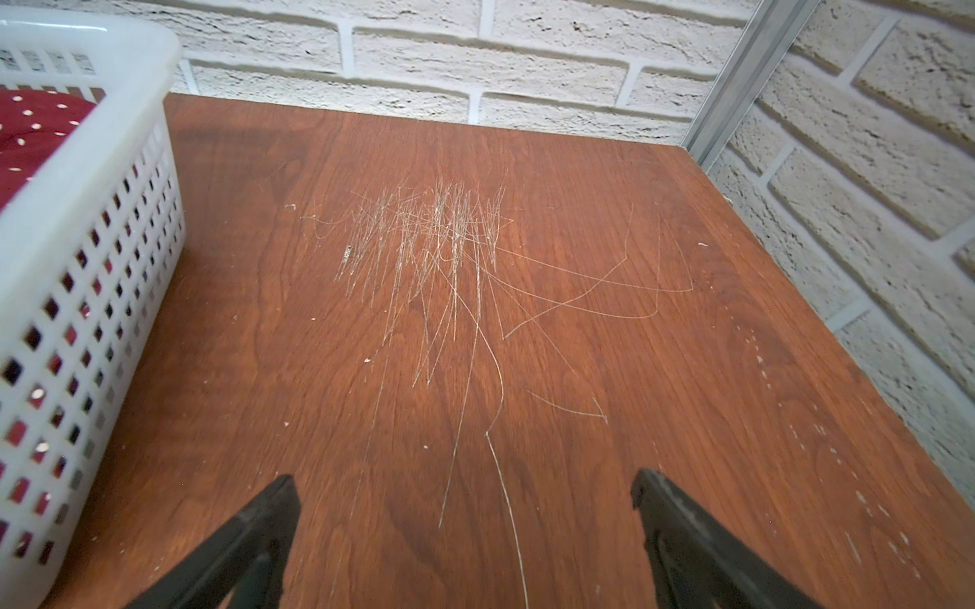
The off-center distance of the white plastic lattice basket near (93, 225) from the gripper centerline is 14.0 centimeters to the left.
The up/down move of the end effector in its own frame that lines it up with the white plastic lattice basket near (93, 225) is 5.6 centimeters up.
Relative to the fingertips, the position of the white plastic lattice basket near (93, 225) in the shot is higher.
